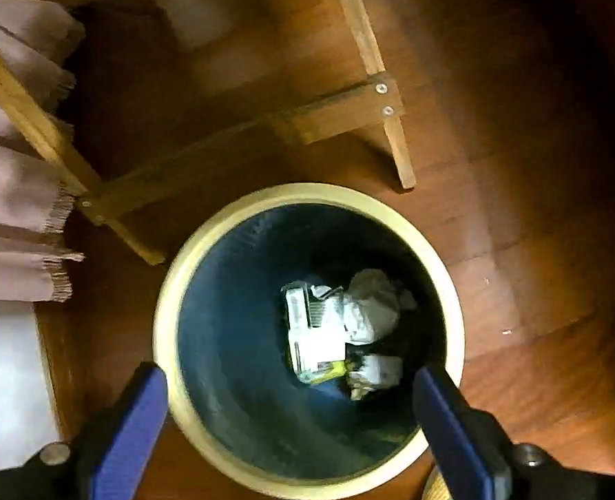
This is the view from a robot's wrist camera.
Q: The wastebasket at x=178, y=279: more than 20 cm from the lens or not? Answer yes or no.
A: yes
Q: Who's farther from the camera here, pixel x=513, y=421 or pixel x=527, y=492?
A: pixel x=513, y=421
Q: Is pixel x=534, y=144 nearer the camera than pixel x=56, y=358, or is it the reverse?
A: pixel x=534, y=144
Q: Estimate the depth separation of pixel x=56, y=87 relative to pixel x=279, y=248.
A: about 22.4 cm
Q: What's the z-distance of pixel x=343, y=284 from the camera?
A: about 51.6 cm
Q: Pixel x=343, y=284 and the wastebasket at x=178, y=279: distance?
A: about 23.9 cm
